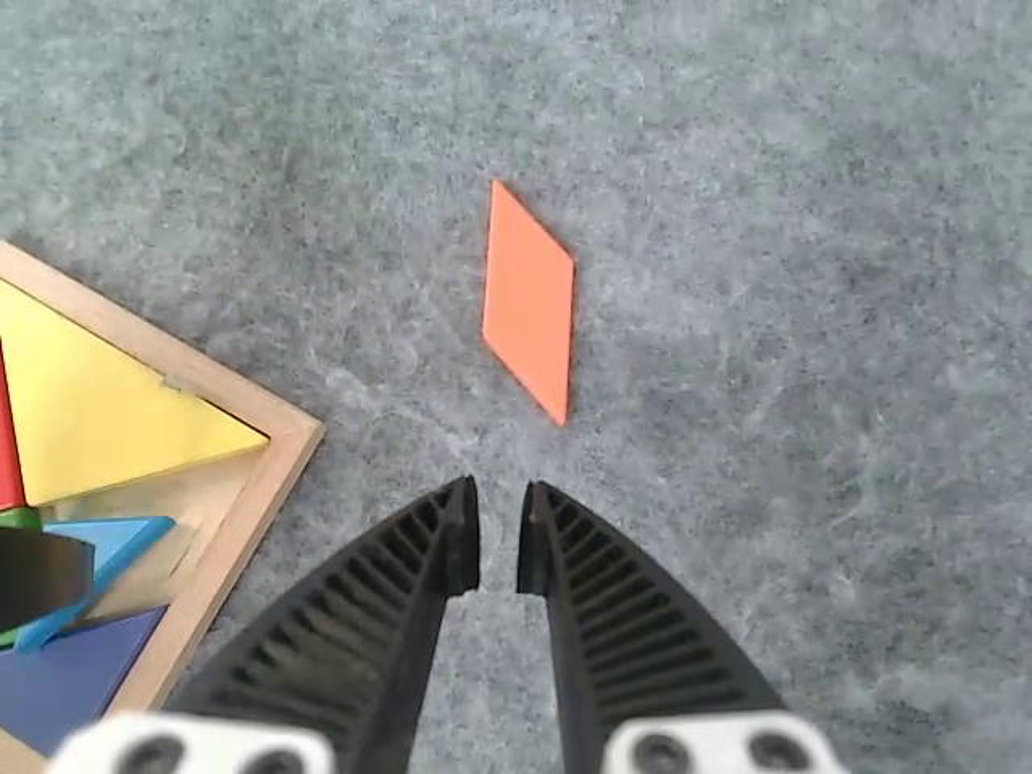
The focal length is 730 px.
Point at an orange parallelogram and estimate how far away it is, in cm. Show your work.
Pixel: (531, 302)
Edge pixels: (482, 300), (574, 305)
Size in the image = sqrt((574 - 482)^2 + (305 - 300)^2) = 92 px
Real size ≈ 2.7 cm
Distance from the camera = focal length * real size / size in the image = 730 * 2.7 / 92 = 21.4 cm
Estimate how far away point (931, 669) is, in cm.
19.8
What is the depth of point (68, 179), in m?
0.228
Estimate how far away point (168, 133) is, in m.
0.230
